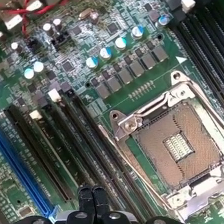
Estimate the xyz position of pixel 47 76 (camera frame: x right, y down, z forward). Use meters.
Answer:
(-0.053, -0.028, 0.208)

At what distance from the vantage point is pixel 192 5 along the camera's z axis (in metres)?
0.196

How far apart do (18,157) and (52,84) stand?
0.215 ft

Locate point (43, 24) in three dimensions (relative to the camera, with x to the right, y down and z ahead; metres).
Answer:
(-0.055, -0.070, 0.206)

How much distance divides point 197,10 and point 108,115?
0.100 meters

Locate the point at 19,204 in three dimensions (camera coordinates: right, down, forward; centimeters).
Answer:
(-7.8, 7.8, 21.0)

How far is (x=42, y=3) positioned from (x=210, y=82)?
0.457 feet

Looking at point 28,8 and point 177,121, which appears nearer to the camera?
point 28,8

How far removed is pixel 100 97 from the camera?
0.675ft

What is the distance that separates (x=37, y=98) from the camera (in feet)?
0.668

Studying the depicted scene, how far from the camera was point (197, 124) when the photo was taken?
21.4cm

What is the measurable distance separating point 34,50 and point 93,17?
5.3 centimetres

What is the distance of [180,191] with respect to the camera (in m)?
0.214

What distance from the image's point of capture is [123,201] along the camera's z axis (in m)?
0.211

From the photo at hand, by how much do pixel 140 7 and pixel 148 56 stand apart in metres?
0.040

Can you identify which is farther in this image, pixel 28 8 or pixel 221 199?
pixel 221 199

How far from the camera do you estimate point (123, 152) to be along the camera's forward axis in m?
0.212

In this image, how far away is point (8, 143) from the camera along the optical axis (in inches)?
7.96

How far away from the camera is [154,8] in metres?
0.211

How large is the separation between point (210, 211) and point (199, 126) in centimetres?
7.0
